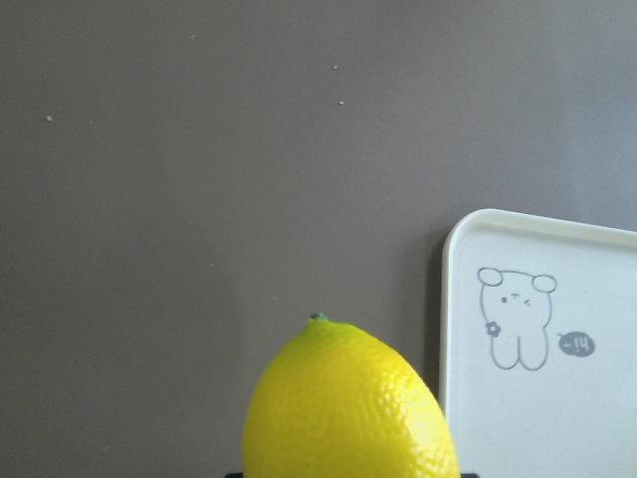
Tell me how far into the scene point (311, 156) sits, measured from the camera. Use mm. 293 millimetres.
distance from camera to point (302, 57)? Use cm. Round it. 31 centimetres.
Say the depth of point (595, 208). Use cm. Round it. 34 centimetres.
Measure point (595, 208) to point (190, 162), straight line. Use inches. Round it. 11 inches.
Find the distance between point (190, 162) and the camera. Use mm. 273 millimetres.
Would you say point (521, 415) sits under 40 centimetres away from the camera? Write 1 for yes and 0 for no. 1
